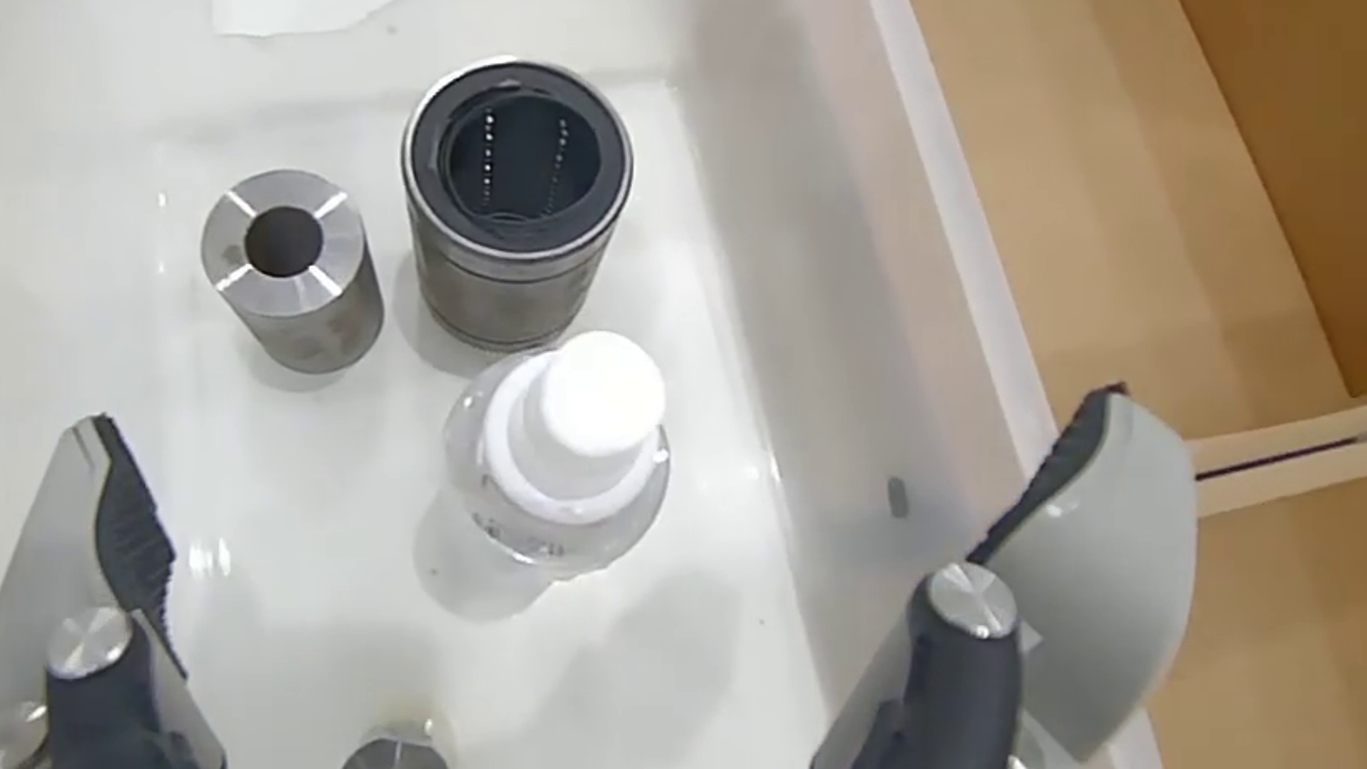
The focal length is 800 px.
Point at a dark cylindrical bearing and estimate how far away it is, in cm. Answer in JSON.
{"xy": [515, 161], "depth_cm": 19.9}
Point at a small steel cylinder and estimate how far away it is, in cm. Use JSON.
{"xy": [284, 248], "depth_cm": 19.5}
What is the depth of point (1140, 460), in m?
0.088
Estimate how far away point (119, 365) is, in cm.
22.2
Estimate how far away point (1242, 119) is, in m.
0.285
